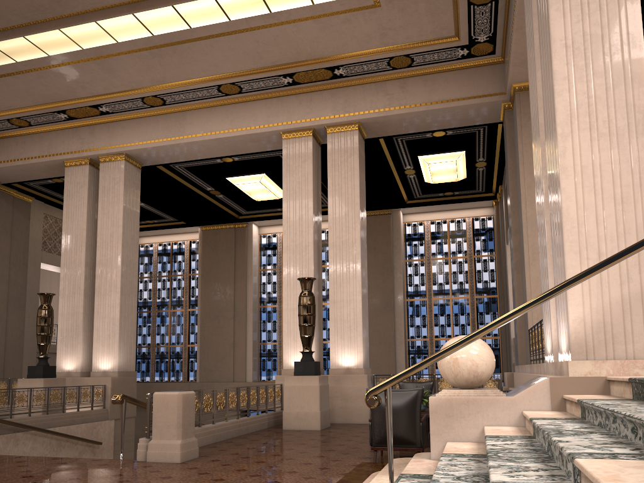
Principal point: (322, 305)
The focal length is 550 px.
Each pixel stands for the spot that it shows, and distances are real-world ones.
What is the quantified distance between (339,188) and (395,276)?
6821mm

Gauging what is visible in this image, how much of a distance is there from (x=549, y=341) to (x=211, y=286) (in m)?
15.6

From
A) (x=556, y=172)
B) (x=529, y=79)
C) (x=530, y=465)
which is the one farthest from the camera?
(x=529, y=79)

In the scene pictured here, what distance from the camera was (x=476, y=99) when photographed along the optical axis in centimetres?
1115

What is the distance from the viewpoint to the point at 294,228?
39.6 feet

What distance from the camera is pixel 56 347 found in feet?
58.1

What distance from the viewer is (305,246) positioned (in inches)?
471

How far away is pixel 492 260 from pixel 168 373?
40.2ft

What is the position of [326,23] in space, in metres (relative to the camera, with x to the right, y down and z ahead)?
(0.09, -5.12, 10.08)

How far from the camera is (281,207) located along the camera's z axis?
18619 mm

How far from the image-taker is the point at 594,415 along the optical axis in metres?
3.26

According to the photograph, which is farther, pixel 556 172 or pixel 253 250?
pixel 253 250

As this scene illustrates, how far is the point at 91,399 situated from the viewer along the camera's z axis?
12.1 meters

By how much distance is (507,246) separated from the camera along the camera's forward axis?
1543 cm

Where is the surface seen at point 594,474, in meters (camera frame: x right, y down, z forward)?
(0.85, 0.53, 1.73)

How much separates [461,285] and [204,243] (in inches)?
362

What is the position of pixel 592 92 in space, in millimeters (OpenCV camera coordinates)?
(2226, -1751, 4555)

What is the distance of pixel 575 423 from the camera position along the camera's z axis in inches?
131

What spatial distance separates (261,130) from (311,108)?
1226 mm

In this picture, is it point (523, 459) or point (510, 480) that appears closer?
point (510, 480)

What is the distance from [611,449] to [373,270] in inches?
639

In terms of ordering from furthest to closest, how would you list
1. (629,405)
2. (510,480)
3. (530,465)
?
(629,405), (530,465), (510,480)

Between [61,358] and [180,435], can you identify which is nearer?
[180,435]
